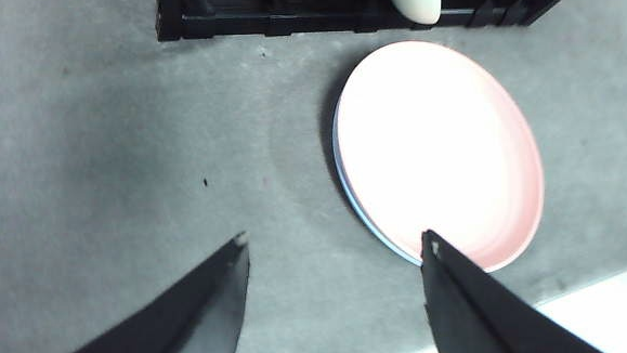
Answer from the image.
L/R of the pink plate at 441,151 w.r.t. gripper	right
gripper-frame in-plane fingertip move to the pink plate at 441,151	right by 9.3 cm; down by 10.1 cm
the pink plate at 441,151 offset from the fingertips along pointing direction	30.0 cm
